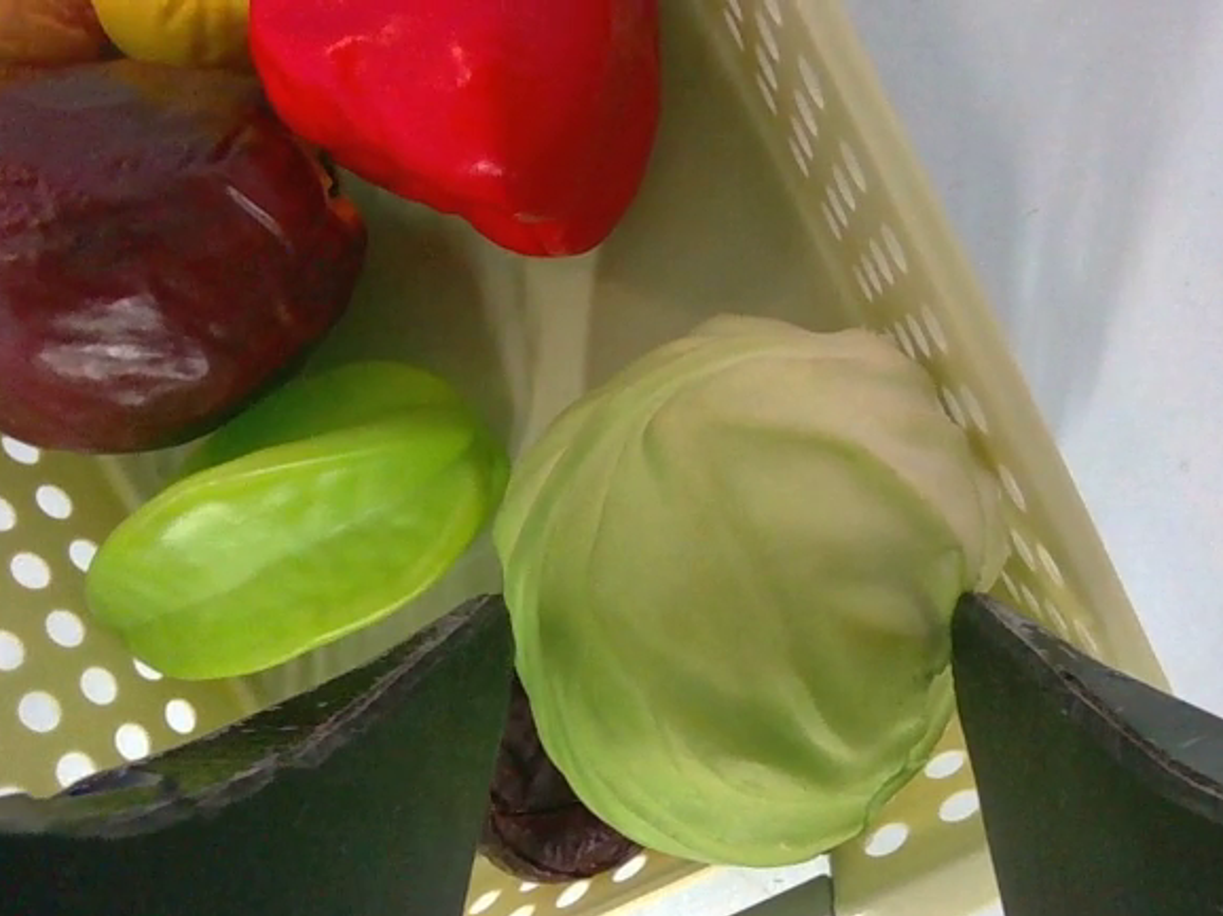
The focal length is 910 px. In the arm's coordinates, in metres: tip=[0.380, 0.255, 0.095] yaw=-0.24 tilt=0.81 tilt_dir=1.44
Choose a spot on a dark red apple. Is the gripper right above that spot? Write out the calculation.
Dark red apple: pixel (104, 254)
Spot straight below the gripper: (729, 616)
Gap right in the image ≈ -0.115 m
Gap up in the image ≈ 0.062 m
Image right, in the arm's axes = (cos(yaw), sin(yaw)) = (cos(-0.24), sin(-0.24)) = (0.971, -0.238)
Image up, in the arm's axes = (-sin(yaw), cos(yaw)) = (0.238, 0.971)
Move = gap right × image right + gap up × image up = -0.115 × (0.971, -0.238) + 0.062 × (0.238, 0.971) = (-0.097, 0.088) m
Target = tip + move = (0.380, 0.255) + (-0.097, 0.088) = (0.283, 0.343) m
Length of the move = √((-0.097)² + 0.088²) = 0.131 m
Lined up (within 0.02 m)? 0.131 ≥ 0.02, so no
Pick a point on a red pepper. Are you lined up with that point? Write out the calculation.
Red pepper: pixel (464, 106)
Spot straight below the gripper: (729, 616)
Gap right in the image ≈ -0.047 m
Gap up in the image ≈ 0.086 m
Image right, in the arm's axes = (cos(yaw), sin(yaw)) = (cos(-0.24), sin(-0.24)) = (0.971, -0.238)
Image up, in the arm's axes = (-sin(yaw), cos(yaw)) = (0.238, 0.971)
Move = gap right × image right + gap up × image up = -0.047 × (0.971, -0.238) + 0.086 × (0.238, 0.971) = (-0.025, 0.095) m
Target = tip + move = (0.380, 0.255) + (-0.025, 0.095) = (0.355, 0.350) m
Length of the move = √((-0.025)² + 0.095²) = 0.098 m
Lined up (within 0.02 m)? 0.098 ≥ 0.02, so no
